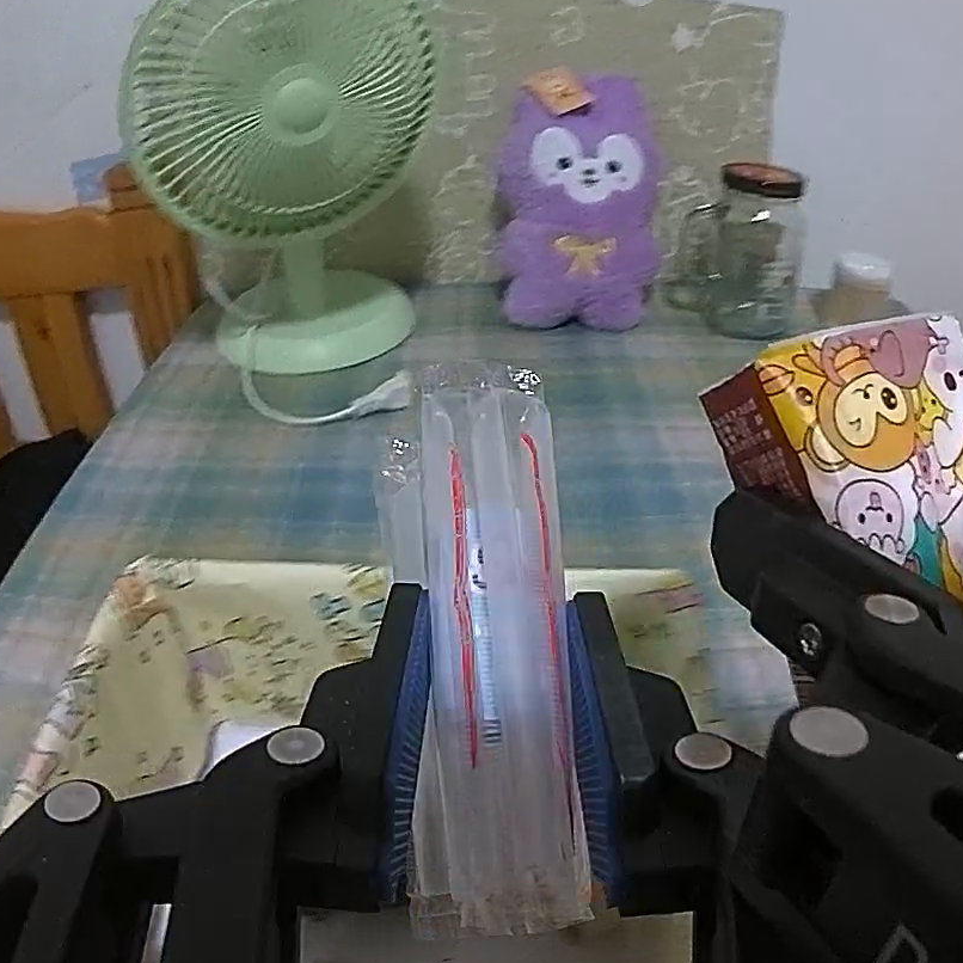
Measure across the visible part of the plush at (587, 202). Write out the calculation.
True size ≈ 12.5 cm
Endpoints: (507, 202), (656, 202)
Size in the image = 656 − 507 = 149 px
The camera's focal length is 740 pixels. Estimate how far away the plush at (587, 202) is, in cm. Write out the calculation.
Depth = focal length × true size / size in the image = 740 × 12.5 / 149 = 62.1 cm
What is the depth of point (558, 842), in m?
0.097
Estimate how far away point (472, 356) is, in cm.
57.5
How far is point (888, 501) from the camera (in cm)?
10.1
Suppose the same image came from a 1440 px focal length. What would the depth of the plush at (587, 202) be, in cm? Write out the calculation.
Depth = focal length × true size / size in the image = 1440 × 12.5 / 149 = 120.8 cm
